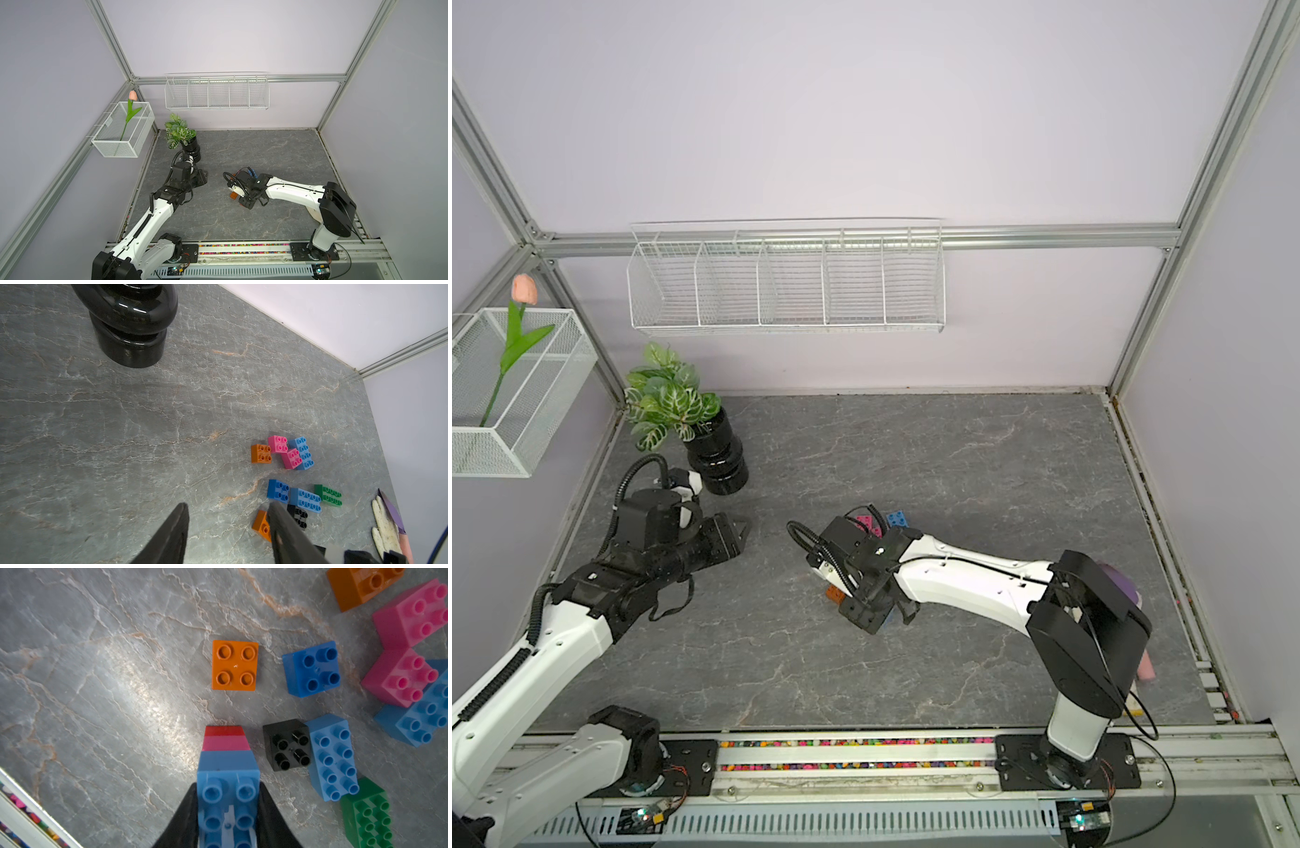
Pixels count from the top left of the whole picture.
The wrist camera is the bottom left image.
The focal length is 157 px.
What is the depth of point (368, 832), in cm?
14.7
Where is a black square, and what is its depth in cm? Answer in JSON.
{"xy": [287, 745], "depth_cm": 11.9}
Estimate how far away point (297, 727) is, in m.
0.12
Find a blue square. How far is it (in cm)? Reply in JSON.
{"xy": [312, 670], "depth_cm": 11.4}
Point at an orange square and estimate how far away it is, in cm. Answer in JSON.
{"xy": [234, 665], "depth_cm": 10.8}
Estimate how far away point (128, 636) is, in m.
0.12
